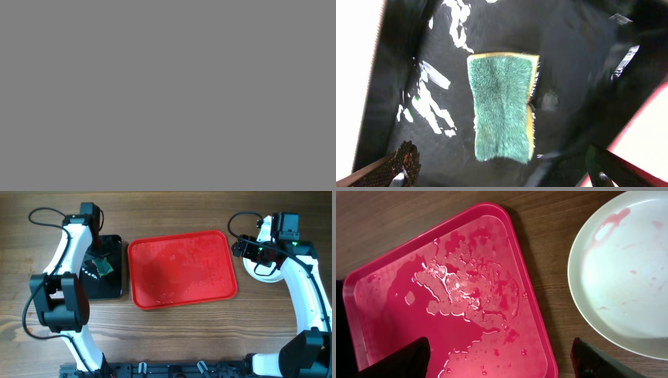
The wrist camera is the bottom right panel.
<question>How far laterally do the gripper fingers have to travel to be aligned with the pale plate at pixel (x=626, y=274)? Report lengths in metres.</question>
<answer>0.153 m to the right</answer>
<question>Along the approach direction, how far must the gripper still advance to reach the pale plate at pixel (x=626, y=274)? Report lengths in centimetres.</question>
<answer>about 11.9 cm</answer>
